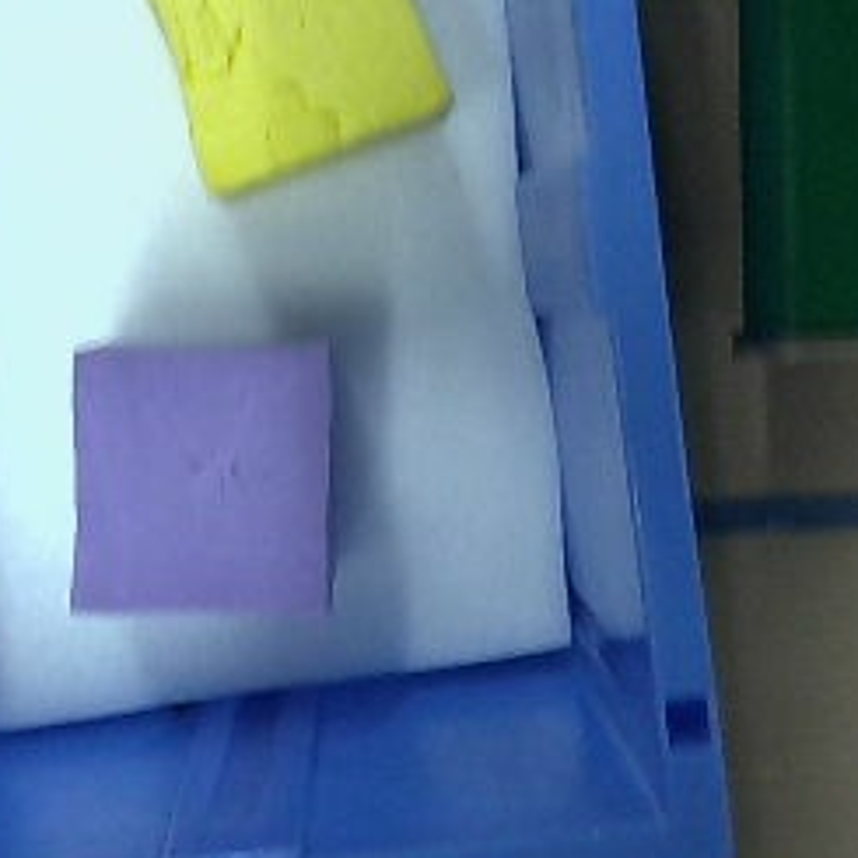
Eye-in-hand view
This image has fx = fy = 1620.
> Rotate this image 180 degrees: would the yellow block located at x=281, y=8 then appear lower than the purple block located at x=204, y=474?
yes
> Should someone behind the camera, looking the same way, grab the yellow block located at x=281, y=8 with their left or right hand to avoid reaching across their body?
left
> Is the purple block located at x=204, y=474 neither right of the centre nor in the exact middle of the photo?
yes
